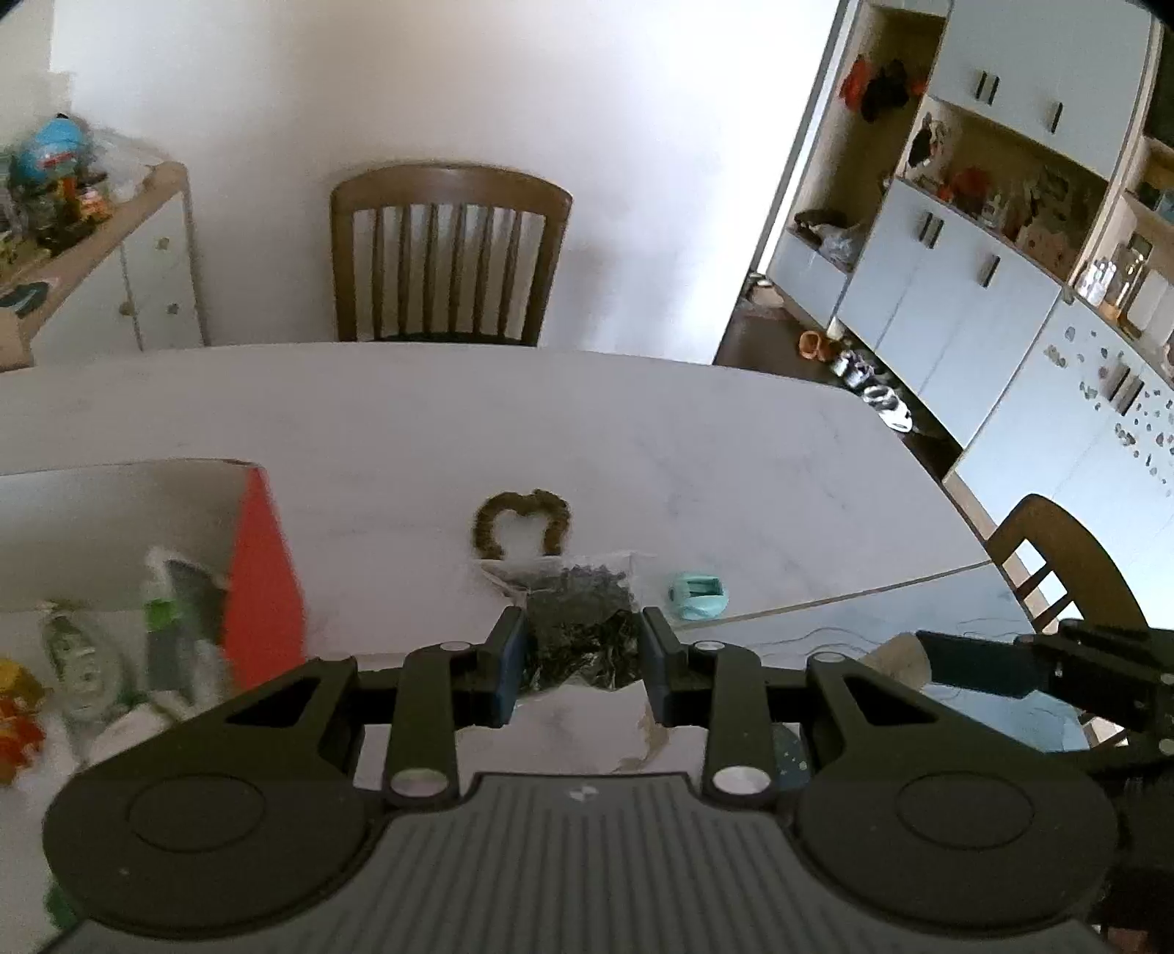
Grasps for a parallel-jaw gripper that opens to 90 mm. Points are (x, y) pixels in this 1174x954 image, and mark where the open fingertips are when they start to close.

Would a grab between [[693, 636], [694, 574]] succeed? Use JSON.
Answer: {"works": true}

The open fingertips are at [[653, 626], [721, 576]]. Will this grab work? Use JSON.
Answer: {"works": true}

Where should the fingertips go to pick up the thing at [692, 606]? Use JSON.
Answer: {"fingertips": [[691, 564], [693, 646]]}

